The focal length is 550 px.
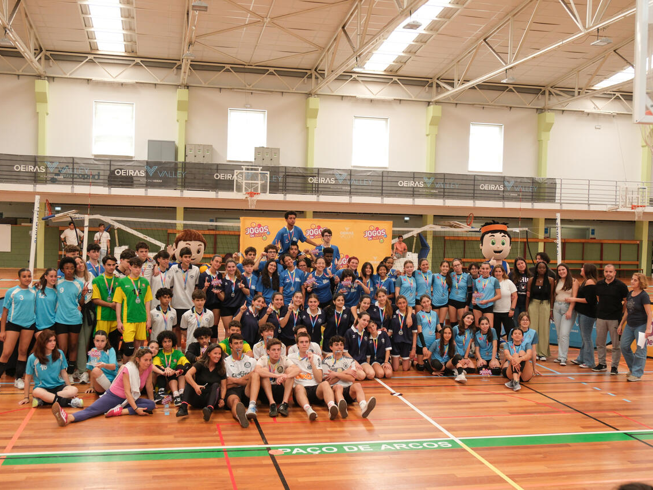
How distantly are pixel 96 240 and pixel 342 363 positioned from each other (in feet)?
28.9

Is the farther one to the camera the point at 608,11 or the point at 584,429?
the point at 608,11

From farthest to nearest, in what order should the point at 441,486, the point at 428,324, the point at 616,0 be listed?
the point at 616,0, the point at 428,324, the point at 441,486

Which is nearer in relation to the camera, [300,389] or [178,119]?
[300,389]

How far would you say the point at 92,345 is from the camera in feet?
24.6

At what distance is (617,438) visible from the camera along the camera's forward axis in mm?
6058

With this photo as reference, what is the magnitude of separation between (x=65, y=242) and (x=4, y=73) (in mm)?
8809

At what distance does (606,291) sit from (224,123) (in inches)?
663

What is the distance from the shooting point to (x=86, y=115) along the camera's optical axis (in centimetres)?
2113

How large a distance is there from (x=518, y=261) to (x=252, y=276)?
14.8 feet

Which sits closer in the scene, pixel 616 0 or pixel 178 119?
pixel 616 0

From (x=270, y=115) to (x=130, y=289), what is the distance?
16342mm

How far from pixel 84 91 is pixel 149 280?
16158 millimetres

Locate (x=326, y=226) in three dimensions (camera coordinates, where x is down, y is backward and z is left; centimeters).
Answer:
(-46, -1326, 0)

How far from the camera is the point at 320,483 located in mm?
4679

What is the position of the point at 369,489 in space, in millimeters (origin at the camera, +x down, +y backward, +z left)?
(2054, -4607, -362)

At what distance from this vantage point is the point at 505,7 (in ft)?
55.6

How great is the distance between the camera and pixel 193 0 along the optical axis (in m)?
15.7

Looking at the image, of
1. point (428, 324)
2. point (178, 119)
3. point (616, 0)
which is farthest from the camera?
point (178, 119)

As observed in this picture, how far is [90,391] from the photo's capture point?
6915 millimetres

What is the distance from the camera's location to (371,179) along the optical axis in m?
21.3

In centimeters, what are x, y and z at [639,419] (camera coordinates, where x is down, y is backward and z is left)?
(213, -674, -382)

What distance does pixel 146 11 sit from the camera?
1702 cm
